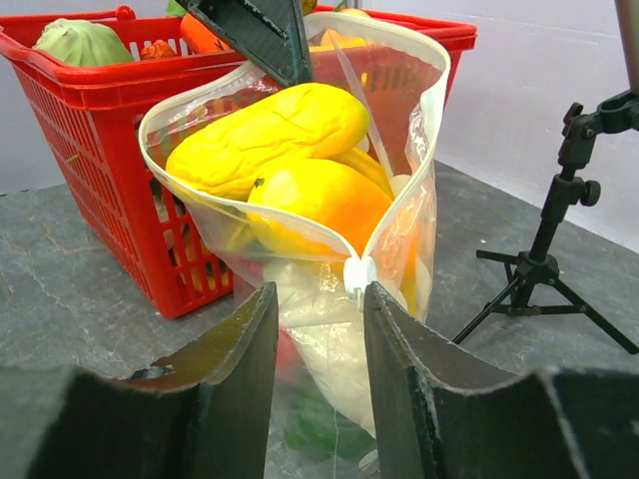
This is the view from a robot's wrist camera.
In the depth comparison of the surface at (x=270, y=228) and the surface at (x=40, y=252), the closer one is the surface at (x=270, y=228).
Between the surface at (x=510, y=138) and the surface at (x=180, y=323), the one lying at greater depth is the surface at (x=510, y=138).
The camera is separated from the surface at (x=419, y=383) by 2.6 inches.
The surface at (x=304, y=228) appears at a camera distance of 6.9 inches.
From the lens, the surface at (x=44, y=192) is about 25.3 inches away.
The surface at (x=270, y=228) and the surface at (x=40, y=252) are 17.6 inches apart.
